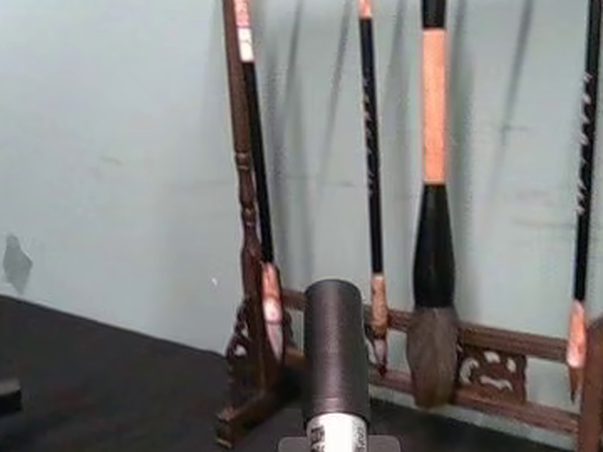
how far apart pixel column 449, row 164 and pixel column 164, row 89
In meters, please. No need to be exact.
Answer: 0.27 meters
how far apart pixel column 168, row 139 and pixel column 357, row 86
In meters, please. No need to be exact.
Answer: 0.21 meters
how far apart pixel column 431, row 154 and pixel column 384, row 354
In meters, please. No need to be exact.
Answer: 0.14 meters
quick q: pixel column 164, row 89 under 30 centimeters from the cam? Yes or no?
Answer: no
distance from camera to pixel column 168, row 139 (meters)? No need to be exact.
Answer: 0.60 meters
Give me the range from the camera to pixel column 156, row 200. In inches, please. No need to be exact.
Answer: 25 inches
